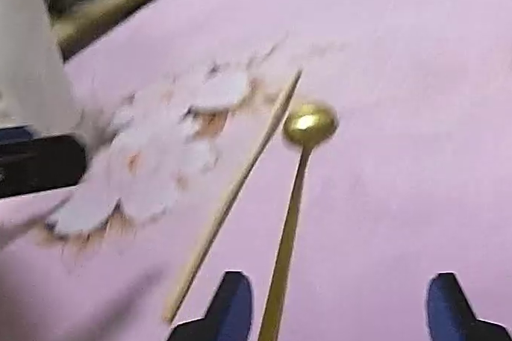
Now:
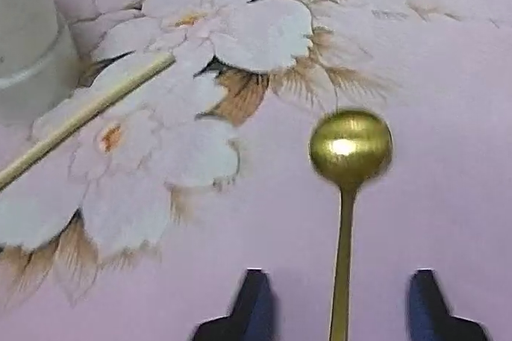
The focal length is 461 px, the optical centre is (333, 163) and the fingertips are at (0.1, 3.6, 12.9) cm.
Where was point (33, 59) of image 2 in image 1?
[70, 128]
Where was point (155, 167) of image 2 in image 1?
[164, 170]
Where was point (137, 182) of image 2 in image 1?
[154, 179]
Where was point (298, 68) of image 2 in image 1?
[246, 101]
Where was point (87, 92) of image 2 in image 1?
[110, 144]
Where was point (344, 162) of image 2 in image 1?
[305, 132]
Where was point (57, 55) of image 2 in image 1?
[83, 129]
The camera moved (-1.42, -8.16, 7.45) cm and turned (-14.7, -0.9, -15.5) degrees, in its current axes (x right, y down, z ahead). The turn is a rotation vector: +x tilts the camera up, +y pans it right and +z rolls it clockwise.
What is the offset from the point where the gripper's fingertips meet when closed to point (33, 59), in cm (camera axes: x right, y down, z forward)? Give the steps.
Match in image 1: (70, 128)
Lens distortion: large, but it mostly cancels out here
Corrected for the turn = (70, 128) rotated by (14.7, 0.9, 15.5) degrees = (97, -69)
Shift in y = -69 - 59 = -128 px
Pixels from centre = -69 - 163 = -232 px
Depth = (focal length * move down - pixels from centre * move ahead) / shift = (461 * (-8.16) - (-232) * 7.45) / (-128) = (-3761.76 - (-1728.4)) / (-128) = -2033.36 / (-128) = 15.9 cm
Right of the camera: about -12.5 cm
Down from the camera: about -4.4 cm
From the fingertips = (right, down, depth) - fingertips = (-12.5, -4.4, 15.9) - (0.1, 3.6, 12.9) = (-12.6, -8.0, 3.0) cm
Is that point where the fingertips would close? no
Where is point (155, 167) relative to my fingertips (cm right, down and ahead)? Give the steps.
Match in image 1: (164, 170)
Lens distortion: small
Corrected for the turn = (164, 170) rotated by (14.7, 0.9, 15.5) degrees = (186, 4)
Shift in y = 4 - 167 = -163 px
Pixels from centre = 4 - 163 = -159 px
Depth = (focal length * move down - pixels from centre * move ahead) / shift = (461 * (-8.16) - (-159) * 7.45) / (-163) = (-3761.76 - (-1184.55)) / (-163) = -2577.21 / (-163) = 15.8 cm
Right of the camera: about -6.4 cm
Down from the camera: about 0.1 cm
From the fingertips = (right, down, depth) - fingertips = (-6.4, 0.1, 15.8) - (0.1, 3.6, 12.9) = (-6.5, -3.5, 2.9) cm
Is that point where the fingertips would close? no
